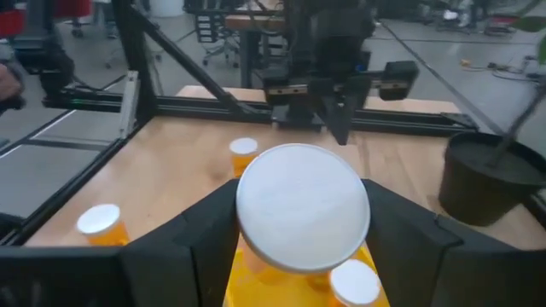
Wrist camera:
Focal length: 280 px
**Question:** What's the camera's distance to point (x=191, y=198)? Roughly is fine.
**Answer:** about 0.4 meters

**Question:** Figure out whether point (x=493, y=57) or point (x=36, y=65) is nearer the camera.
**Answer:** point (x=36, y=65)

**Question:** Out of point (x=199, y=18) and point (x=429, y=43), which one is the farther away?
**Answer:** point (x=429, y=43)

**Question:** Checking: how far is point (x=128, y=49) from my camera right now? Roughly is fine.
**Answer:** about 0.6 meters

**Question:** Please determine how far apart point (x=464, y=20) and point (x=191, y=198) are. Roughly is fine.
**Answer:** about 5.3 meters

